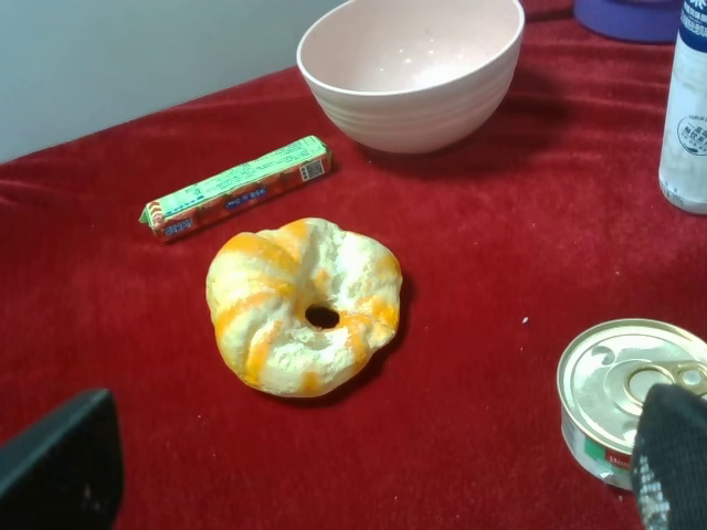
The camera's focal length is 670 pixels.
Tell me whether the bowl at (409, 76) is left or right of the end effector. right
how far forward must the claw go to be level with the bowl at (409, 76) 0.425 meters
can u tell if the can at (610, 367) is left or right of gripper right
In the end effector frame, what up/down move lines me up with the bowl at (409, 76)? up: 0.010 meters
